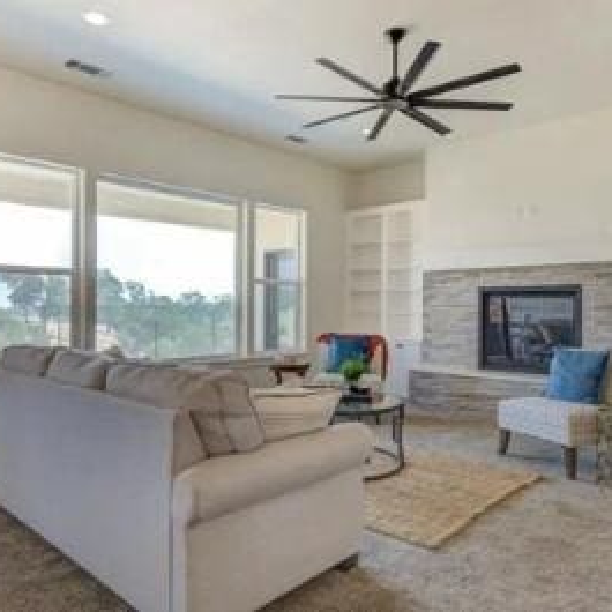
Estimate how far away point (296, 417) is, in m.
2.412
